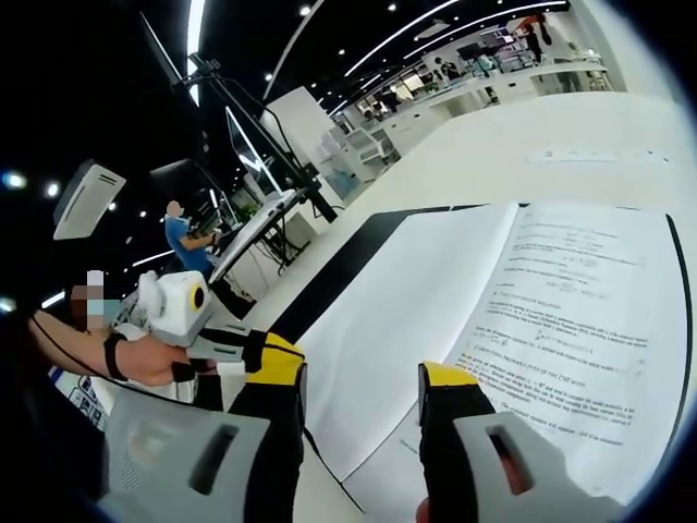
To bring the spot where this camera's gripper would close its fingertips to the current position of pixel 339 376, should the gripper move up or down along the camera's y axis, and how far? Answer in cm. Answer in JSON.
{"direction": "down", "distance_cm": 3.8}

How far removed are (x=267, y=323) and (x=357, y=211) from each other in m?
0.310

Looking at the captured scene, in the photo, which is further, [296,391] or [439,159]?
[439,159]

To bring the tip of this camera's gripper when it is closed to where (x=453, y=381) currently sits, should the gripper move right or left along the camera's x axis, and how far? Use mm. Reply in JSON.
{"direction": "right", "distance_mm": 37}

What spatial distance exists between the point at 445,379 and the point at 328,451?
4.73 inches

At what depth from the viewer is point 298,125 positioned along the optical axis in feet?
12.524

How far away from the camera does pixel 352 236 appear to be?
42.6cm

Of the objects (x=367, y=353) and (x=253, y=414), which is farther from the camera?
(x=367, y=353)

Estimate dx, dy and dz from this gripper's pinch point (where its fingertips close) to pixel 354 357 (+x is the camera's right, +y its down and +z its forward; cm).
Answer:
(-0.7, 2.1, 7.4)

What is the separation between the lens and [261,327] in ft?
1.257

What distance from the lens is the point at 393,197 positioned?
0.453 m

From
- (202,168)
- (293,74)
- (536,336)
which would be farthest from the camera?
(293,74)

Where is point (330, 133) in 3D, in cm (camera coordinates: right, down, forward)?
(-43.5, -216.2, 327.9)

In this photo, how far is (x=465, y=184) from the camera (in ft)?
1.041

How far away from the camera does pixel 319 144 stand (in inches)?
157.79

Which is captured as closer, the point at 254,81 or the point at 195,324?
the point at 195,324

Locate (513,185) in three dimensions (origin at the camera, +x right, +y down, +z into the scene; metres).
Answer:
(0.206, -0.107, 0.240)

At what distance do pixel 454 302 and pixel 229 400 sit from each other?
34.7cm

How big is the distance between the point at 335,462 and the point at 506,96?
2385 millimetres

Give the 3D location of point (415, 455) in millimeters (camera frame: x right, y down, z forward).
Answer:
(35, 113, 100)

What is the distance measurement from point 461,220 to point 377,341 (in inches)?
6.71

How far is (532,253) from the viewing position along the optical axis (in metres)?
0.151

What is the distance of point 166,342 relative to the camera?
0.172 metres

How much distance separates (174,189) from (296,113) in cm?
362.1

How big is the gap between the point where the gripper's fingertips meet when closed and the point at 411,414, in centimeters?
4.7

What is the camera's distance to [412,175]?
487 mm

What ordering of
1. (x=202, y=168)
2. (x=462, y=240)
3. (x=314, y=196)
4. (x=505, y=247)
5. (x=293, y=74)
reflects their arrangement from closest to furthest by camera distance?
1. (x=505, y=247)
2. (x=462, y=240)
3. (x=314, y=196)
4. (x=202, y=168)
5. (x=293, y=74)
